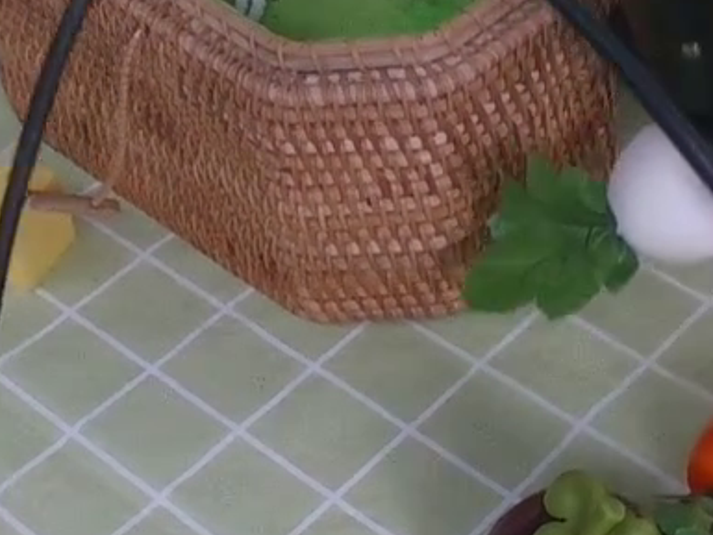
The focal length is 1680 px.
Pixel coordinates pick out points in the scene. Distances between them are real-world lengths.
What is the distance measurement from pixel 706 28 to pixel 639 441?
18.2cm

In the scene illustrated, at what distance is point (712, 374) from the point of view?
602 millimetres

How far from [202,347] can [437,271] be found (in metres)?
0.097

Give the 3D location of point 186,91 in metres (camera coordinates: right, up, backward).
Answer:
(-0.059, 0.061, -0.590)

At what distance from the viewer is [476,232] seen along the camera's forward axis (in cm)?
60.7

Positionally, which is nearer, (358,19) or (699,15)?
(699,15)

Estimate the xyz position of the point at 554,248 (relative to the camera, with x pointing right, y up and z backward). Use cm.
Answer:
(6.9, 0.6, -58.2)

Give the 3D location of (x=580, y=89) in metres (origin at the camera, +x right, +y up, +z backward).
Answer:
(0.080, 0.063, -0.599)

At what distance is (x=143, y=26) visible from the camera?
1.930 feet

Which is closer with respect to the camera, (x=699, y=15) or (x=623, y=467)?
(x=699, y=15)

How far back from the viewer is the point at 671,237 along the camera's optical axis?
0.525 m

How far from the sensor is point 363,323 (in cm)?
63.8

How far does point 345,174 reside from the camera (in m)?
0.571

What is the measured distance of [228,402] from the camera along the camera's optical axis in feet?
2.028

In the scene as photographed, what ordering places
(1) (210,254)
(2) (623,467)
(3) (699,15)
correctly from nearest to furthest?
(3) (699,15)
(2) (623,467)
(1) (210,254)

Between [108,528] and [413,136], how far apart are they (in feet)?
0.566

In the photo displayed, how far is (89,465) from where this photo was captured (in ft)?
1.983

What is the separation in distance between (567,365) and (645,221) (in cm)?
10.4

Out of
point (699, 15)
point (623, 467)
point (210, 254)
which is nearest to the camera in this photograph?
point (699, 15)

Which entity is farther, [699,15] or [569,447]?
[569,447]

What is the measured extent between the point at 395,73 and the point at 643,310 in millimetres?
149

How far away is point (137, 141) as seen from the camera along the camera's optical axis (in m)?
0.648

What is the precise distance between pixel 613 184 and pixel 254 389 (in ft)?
0.537
